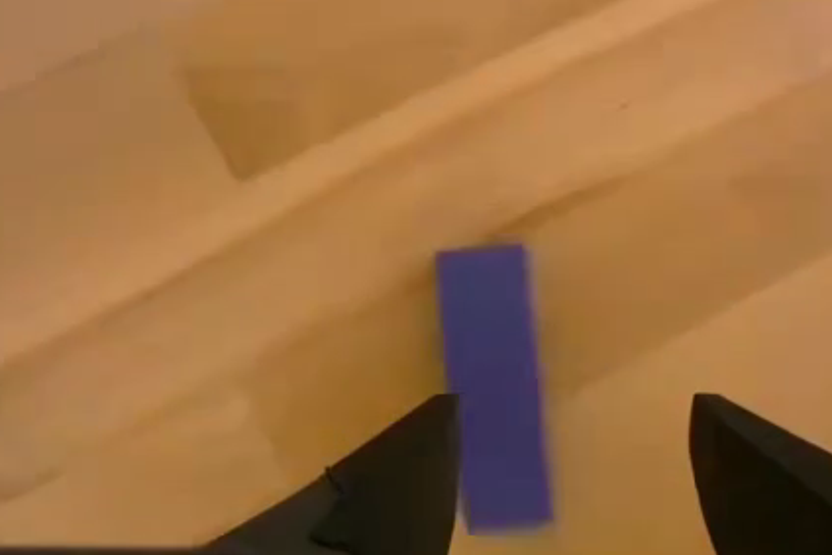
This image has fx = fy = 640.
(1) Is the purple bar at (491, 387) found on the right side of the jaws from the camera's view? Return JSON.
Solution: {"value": false}
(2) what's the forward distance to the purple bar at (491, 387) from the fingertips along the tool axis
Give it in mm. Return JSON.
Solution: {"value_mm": 67}
